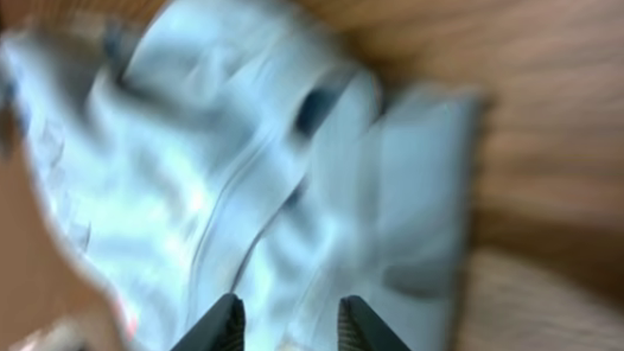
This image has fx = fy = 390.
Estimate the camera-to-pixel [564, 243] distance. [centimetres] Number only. 8.7
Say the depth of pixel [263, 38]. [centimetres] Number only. 11.7
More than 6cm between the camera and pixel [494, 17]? Yes
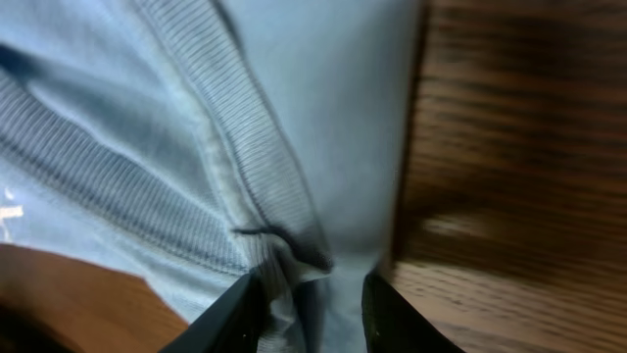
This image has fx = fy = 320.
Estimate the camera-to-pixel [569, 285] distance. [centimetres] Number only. 8.4
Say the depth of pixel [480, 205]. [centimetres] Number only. 8.6
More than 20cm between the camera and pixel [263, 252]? No
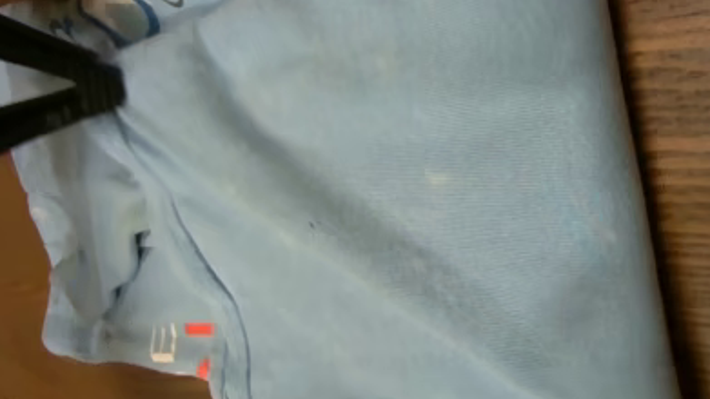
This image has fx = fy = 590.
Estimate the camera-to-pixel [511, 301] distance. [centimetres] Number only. 15.8
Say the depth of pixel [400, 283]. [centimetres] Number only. 18.8
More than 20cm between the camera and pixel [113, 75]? Yes
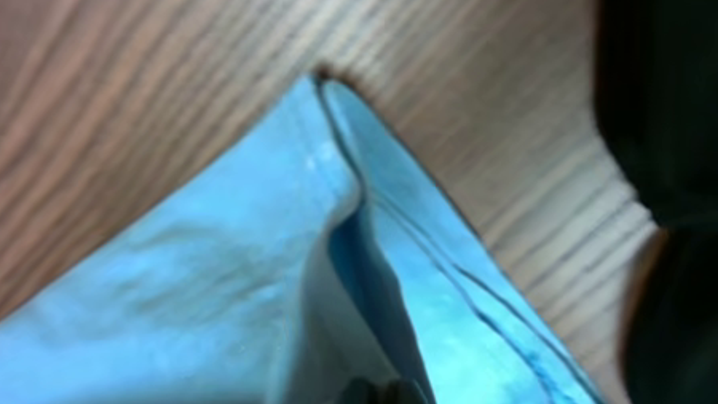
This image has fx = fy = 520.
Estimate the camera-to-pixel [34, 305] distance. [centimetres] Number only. 23.8
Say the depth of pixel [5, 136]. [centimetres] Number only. 20.5
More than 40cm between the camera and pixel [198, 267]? No
